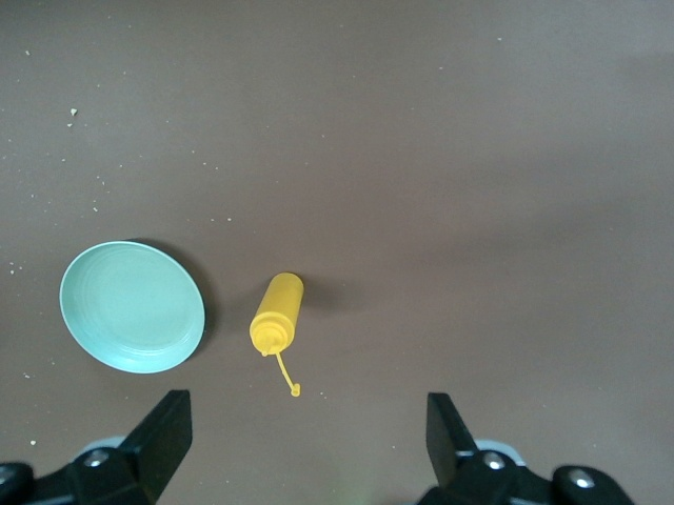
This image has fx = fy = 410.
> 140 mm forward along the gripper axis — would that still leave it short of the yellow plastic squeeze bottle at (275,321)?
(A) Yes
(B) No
A
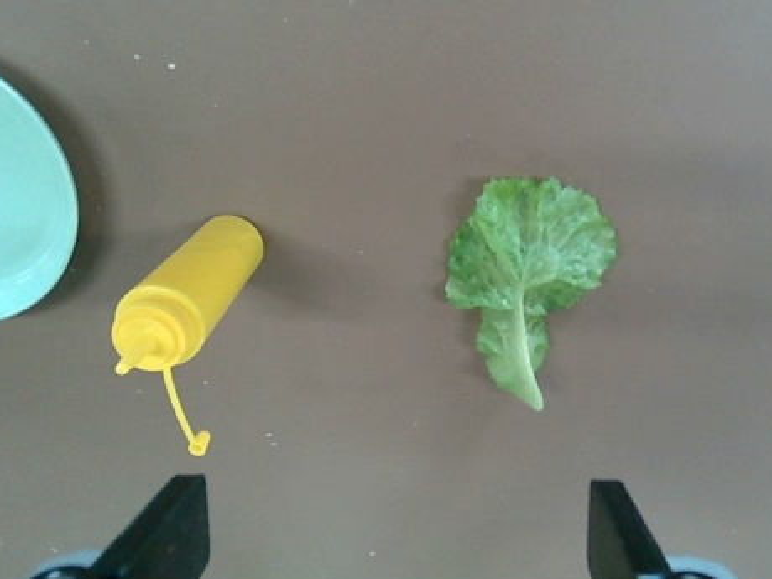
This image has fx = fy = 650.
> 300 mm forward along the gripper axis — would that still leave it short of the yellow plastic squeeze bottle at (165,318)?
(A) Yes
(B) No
B
